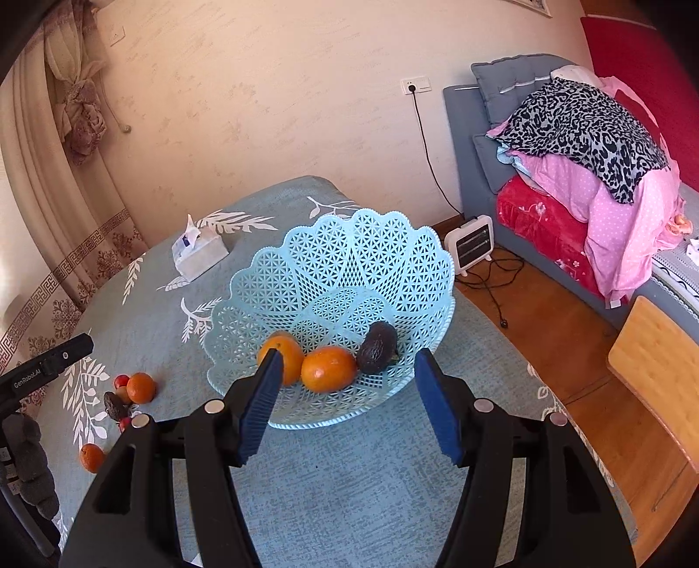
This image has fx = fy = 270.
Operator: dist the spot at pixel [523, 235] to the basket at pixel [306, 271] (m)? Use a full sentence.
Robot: The vector from the spot at pixel [523, 235] to the basket at pixel [306, 271] has a length of 1.229 meters.
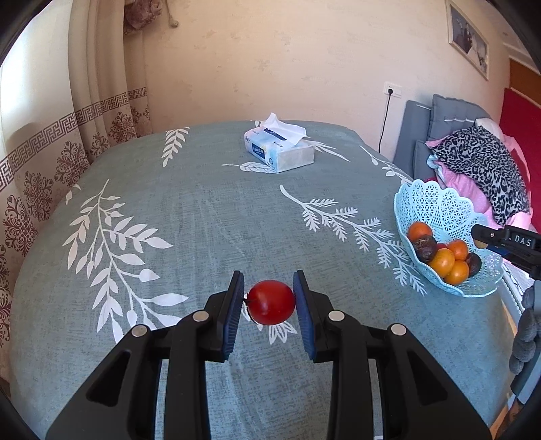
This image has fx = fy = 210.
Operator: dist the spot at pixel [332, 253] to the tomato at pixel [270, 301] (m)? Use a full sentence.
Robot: The vector from the spot at pixel [332, 253] to the tomato at pixel [270, 301] has a length of 0.158 meters.
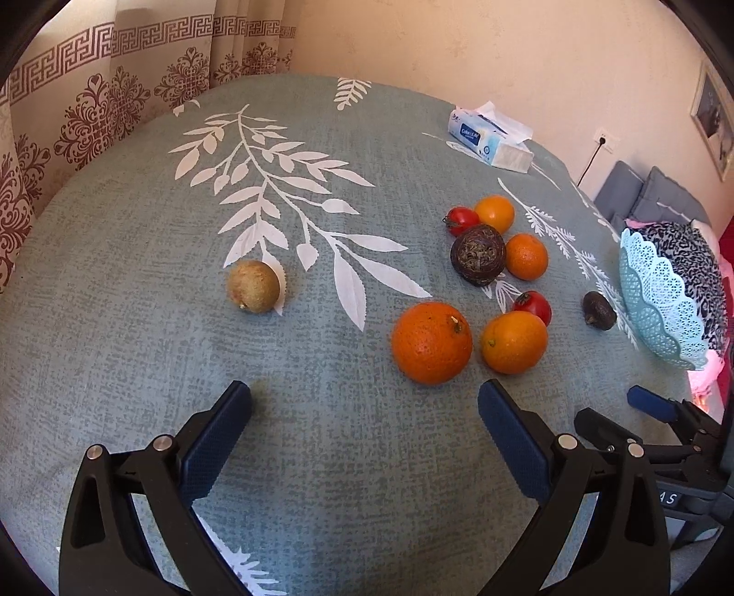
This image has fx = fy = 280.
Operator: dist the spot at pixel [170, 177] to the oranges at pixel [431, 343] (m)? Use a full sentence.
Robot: The vector from the spot at pixel [170, 177] to the oranges at pixel [431, 343] has a length of 0.241 meters.
